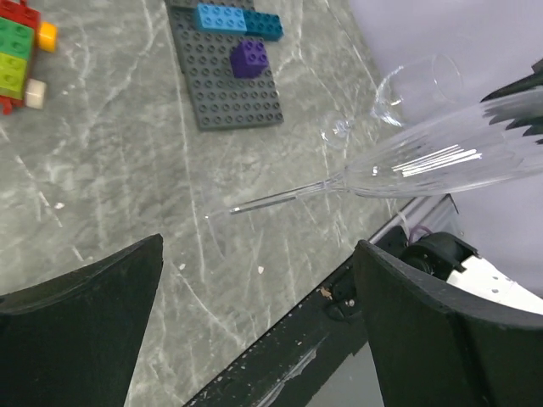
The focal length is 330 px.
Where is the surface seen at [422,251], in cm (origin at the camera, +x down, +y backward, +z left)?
(6.1, -43.9, -20.2)

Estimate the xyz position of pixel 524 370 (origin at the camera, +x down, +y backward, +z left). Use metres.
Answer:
(0.026, -0.053, -0.041)

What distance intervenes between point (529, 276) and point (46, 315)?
2.714 ft

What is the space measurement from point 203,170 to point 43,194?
0.565 ft

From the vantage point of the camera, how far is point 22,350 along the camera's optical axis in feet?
0.217

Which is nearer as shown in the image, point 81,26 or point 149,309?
point 149,309

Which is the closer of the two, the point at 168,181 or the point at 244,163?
the point at 168,181

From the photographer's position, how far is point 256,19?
0.463 metres

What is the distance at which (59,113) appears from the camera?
34.4 cm

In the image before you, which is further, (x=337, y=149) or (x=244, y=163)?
(x=337, y=149)

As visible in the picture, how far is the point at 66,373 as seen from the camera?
0.080m

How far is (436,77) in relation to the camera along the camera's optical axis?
387 millimetres

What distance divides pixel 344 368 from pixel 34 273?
0.419 meters

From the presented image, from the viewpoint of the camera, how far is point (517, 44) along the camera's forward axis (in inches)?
19.94

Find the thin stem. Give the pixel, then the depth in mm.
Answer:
(280,197), 474 mm

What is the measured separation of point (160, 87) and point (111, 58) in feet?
0.199

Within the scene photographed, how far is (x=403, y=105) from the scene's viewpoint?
0.440m

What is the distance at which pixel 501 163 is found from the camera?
0.184 meters
